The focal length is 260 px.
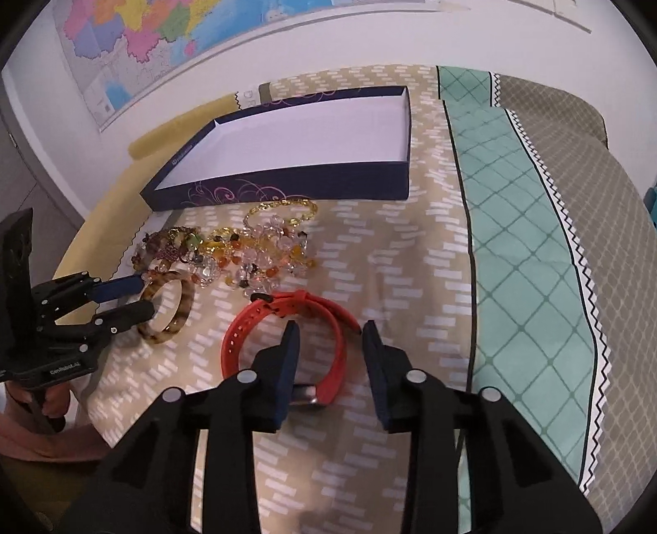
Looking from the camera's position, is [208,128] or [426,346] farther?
[208,128]

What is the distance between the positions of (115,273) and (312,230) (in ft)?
0.800

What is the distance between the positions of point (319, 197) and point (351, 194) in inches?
1.01

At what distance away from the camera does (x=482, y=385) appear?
9.7 cm

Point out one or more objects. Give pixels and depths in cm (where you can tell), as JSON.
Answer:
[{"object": "tortoiseshell bangle", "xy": [185, 307]}, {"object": "orange watch", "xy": [340, 348], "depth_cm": 11.9}]

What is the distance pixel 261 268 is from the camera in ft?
0.541

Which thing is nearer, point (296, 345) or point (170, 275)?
point (296, 345)

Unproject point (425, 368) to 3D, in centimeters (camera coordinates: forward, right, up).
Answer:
(11.0, 4.7, -4.9)

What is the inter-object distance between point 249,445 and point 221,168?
0.960 feet

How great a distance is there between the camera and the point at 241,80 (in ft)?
1.171

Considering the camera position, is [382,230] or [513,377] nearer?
[513,377]

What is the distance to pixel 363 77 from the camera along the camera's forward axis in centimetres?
30.5

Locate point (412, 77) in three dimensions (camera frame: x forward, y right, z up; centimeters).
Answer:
(28.4, 12.3, 27.8)

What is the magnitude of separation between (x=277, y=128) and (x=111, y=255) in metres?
0.281

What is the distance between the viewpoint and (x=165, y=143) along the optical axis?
464mm

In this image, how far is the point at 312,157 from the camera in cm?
23.1

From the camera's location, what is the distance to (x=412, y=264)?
14.3 cm

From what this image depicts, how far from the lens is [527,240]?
13.2 cm
